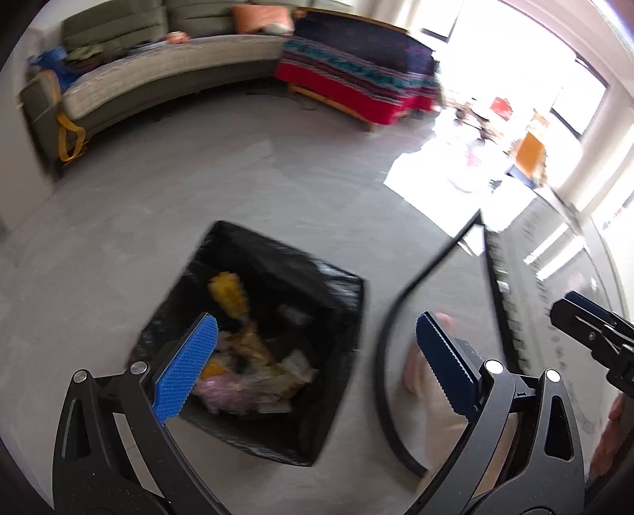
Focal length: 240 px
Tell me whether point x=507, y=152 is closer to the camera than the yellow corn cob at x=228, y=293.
No
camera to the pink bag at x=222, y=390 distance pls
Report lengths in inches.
The depth is 15.6in.
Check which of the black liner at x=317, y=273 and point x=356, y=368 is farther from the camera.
My answer is point x=356, y=368.
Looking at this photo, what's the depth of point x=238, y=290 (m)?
Maybe 0.456m.
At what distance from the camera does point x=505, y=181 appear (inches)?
About 17.5in from the camera.
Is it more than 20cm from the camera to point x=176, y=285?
Yes
